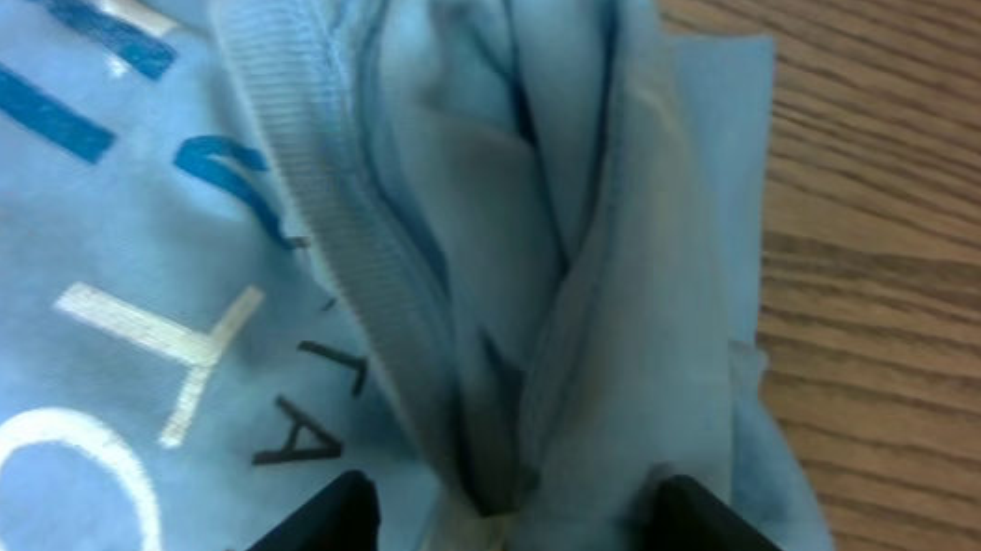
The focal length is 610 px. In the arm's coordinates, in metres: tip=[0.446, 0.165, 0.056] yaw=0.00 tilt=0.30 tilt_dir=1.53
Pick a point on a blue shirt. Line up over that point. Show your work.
Blue shirt: pixel (538, 233)
Where the gripper would land: (512, 507)
Offset right in the picture ~ 0.005 m
Offset up in the picture ~ 0.043 m
Picture right, in the arm's axes = (cos(yaw), sin(yaw)) = (cos(0.00), sin(0.00)) = (1.000, 0.000)
Picture up, in the arm's axes = (-sin(yaw), cos(yaw)) = (0.000, 1.000)
Move = offset right * picture right + offset up * picture up = 0.005 * (1.000, 0.000) + 0.043 * (0.000, 1.000) = (0.005, 0.043) m
New position = tip + move = (0.446, 0.165) + (0.005, 0.043) = (0.451, 0.208) m
Length of the move = sqrt(0.005**2 + 0.043**2) = 0.043 m
Lined up before moving (within 0.02 m)? 0.043 >= 0.02, so no
